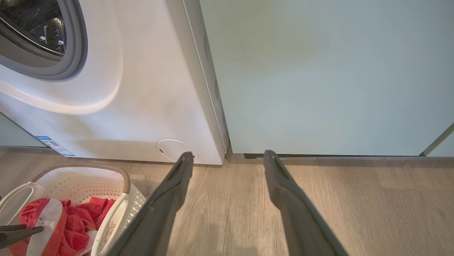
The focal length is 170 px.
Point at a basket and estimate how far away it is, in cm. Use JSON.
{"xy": [73, 181], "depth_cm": 42.5}
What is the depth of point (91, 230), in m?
0.398
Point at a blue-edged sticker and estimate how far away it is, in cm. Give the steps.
Pixel: (44, 139)
Edges: (40, 136), (70, 156)
Size in pixels = sqrt((70 - 40)^2 + (156 - 136)^2) = 36 px
Actual size ≈ 10.8 cm
Distance from the camera = focal length * actual size / size in pixels = 170 * 10.8 / 36 = 51.0 cm
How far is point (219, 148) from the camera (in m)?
0.421
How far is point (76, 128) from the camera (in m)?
0.429
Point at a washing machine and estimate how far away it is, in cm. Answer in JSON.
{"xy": [109, 92], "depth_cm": 33.0}
